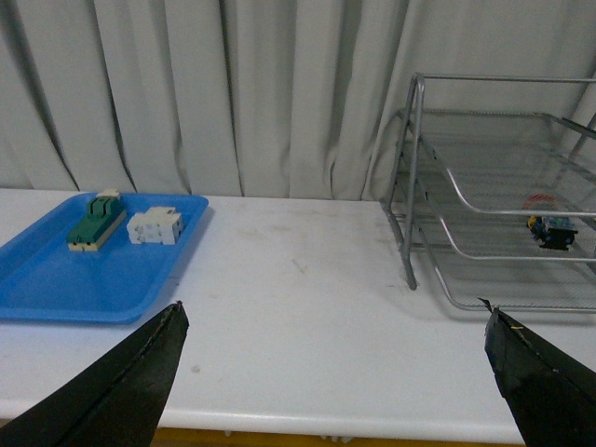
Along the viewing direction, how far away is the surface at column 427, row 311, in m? I'd estimate 0.479 metres.
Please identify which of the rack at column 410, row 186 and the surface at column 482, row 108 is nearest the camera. The rack at column 410, row 186 is closer to the camera.
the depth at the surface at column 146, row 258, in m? That's 0.568 metres.
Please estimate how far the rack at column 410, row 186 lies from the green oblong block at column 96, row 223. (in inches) About 19.4 inches, straight-line.
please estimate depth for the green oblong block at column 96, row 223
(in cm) 59.4 centimetres from the camera.
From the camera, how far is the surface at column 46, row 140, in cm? Approximately 68.7 centimetres.
